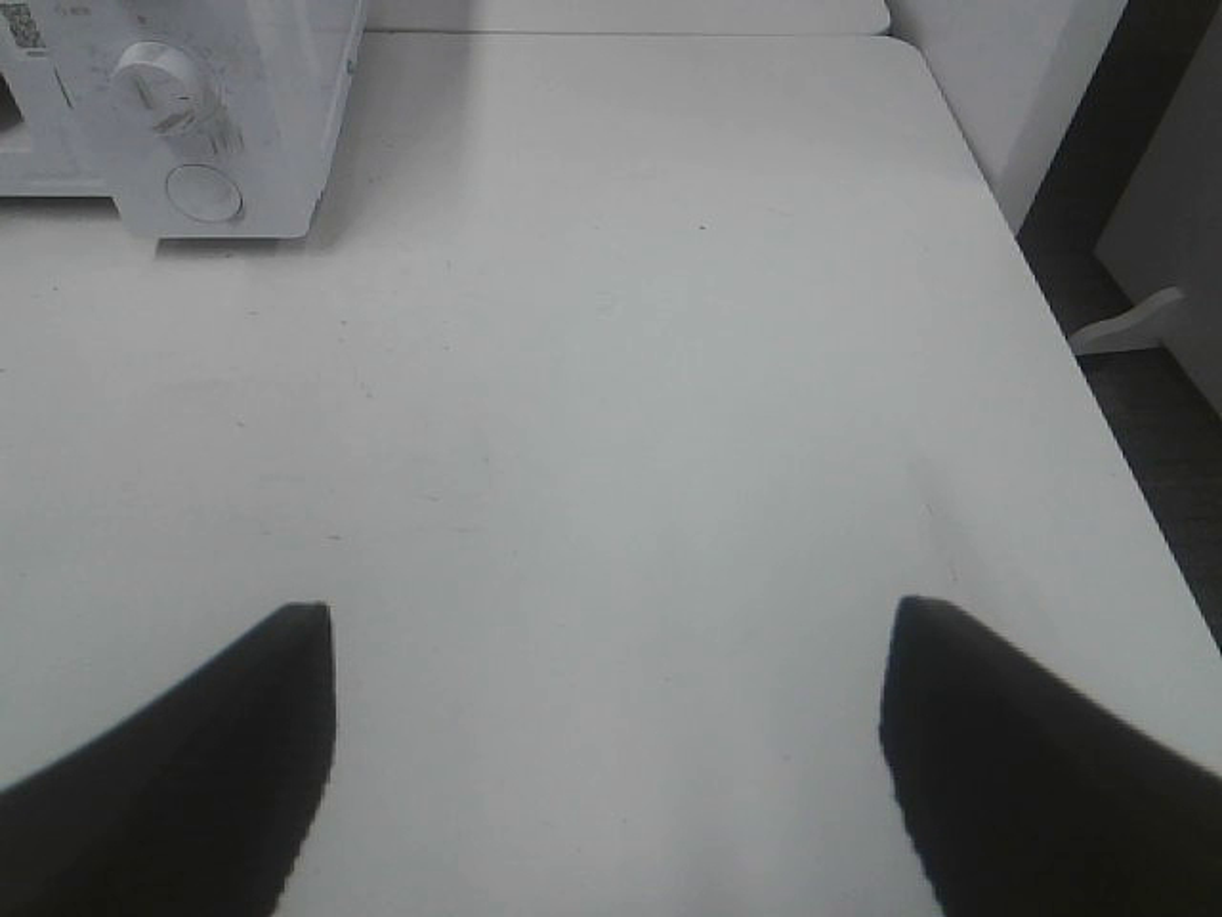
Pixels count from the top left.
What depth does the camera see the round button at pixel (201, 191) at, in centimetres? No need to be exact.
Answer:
48 centimetres
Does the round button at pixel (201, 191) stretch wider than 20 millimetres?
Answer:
yep
